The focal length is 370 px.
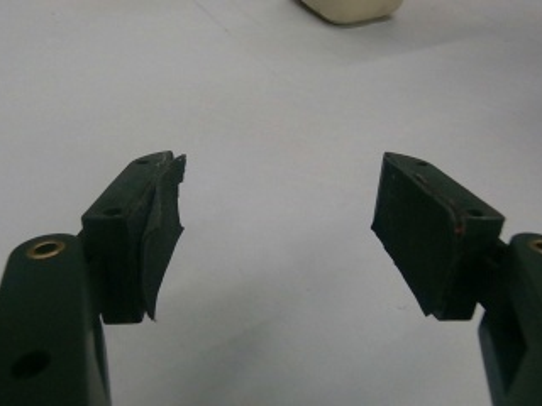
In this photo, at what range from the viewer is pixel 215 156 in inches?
7.52

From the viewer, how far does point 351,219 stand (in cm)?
17.4

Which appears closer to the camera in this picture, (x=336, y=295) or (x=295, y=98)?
(x=336, y=295)

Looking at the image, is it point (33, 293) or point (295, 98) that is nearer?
point (33, 293)

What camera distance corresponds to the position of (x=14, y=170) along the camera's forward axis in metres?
0.170

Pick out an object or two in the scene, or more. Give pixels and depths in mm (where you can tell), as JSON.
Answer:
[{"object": "bare sheet", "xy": [273, 127], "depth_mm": 211}, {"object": "holder", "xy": [349, 7]}]

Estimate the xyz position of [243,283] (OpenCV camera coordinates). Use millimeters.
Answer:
(-11, 32, 146)

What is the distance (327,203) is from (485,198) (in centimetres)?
8.5

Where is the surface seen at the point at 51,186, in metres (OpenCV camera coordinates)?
(-0.102, -0.007, 0.166)

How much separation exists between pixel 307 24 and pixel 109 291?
0.286 m

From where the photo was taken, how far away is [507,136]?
0.231m

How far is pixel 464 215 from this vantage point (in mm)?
76

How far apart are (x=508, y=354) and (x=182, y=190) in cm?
14.1

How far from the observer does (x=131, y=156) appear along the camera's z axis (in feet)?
0.605

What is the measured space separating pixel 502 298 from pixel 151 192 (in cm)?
7.8

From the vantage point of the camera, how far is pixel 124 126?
0.199 metres

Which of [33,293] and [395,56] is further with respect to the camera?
[395,56]

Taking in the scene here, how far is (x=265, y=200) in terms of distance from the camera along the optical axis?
6.92 inches
